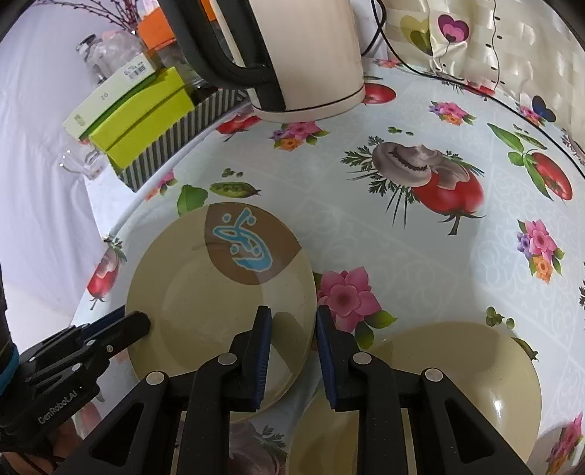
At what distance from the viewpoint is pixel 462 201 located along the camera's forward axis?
143mm

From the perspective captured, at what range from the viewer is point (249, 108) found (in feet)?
0.930

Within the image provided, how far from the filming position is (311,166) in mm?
194

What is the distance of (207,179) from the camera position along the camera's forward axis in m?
0.223

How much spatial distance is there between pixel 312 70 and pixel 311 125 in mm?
59

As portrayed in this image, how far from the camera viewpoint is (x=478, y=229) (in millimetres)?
129

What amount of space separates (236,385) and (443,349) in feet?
0.322

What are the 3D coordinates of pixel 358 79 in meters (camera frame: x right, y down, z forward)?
(0.072, -0.176, 0.214)

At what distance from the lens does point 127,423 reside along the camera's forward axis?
4.2 cm

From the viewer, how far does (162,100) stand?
0.250 metres

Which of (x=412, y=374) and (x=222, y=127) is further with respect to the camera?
(x=222, y=127)

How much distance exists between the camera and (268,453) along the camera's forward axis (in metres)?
0.095

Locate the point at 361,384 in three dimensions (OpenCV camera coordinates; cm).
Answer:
(2.3, 4.9, 6.6)

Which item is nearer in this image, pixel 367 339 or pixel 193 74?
pixel 367 339

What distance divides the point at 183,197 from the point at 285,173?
10.8 centimetres

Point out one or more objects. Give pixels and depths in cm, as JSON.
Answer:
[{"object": "beige plate", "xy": [214, 298], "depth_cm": 14.4}]

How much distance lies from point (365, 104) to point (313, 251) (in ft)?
0.627

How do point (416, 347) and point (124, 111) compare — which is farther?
point (124, 111)
